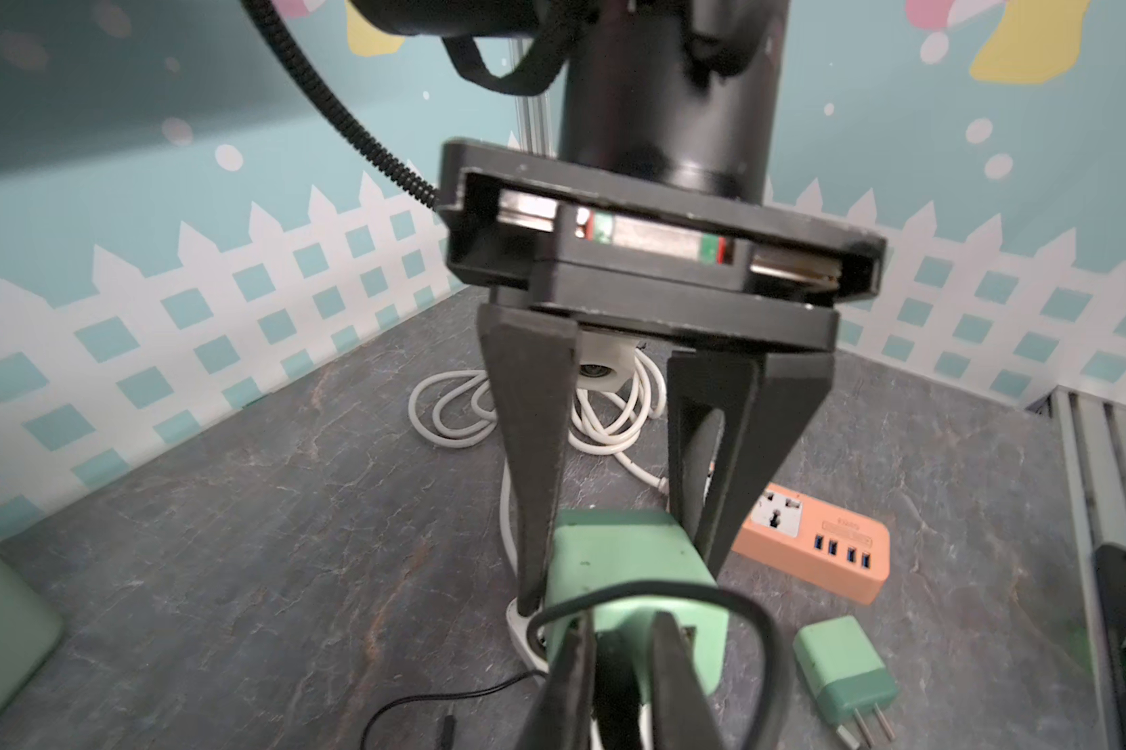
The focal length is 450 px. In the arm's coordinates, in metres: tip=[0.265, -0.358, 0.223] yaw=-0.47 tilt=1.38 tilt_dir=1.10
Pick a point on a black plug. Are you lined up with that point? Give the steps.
Black plug: pixel (617, 675)
Where the gripper would land if lowered vertically: (615, 651)
Error right in the picture ≈ 0.000 m
Error up in the picture ≈ -0.007 m
Picture right, in the arm's axes = (cos(yaw), sin(yaw)) = (cos(-0.47), sin(-0.47)) = (0.892, -0.453)
Picture up, in the arm's axes = (-sin(yaw), cos(yaw)) = (0.453, 0.892)
Move = error right × picture right + error up × picture up = 0.000 × (0.892, -0.453) + (-0.007) × (0.453, 0.892) = (-0.003, -0.006) m
Target = tip + move = (0.265, -0.358) + (-0.003, -0.006) = (0.262, -0.364) m
Distance to move = √((-0.003)² + (-0.006)²) = 0.007 m
Lined up (within 0.02 m)? 0.007 < 0.02, so yes
